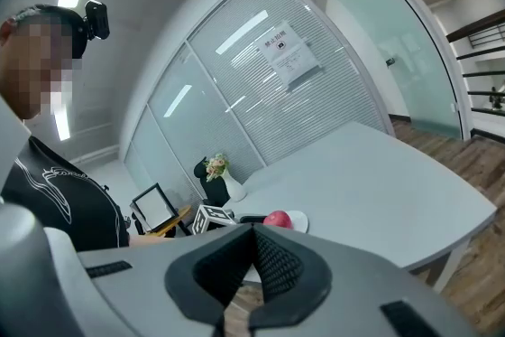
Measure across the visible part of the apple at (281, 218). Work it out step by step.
Physical size ≈ 6.4 cm
Edges: (267, 216), (291, 220)
Apparent size = √((291 − 267)² + (220 − 216)²) = 24 px
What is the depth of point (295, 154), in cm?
108.6
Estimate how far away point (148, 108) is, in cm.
171.7
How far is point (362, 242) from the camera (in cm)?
19.7
